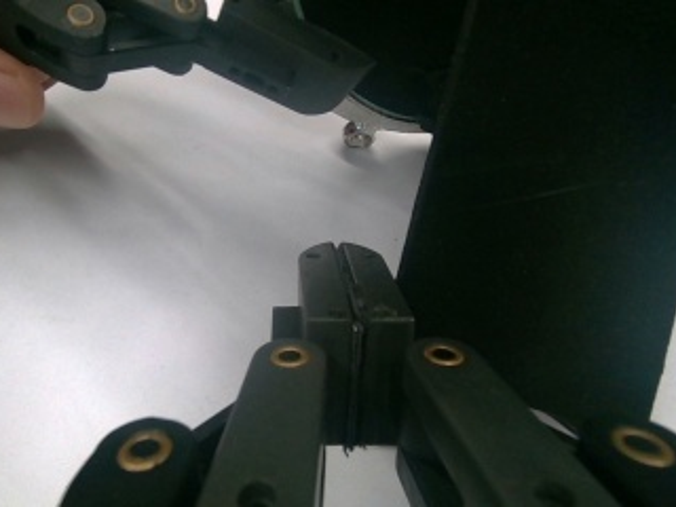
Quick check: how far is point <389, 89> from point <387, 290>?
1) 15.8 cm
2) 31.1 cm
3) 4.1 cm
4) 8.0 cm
4)
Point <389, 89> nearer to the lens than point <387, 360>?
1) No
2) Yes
1)
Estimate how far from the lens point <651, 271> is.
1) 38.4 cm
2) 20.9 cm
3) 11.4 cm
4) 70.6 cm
3)
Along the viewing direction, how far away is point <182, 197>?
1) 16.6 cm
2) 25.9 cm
1)
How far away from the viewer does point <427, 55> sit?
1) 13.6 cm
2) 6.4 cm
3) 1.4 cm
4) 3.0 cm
1)
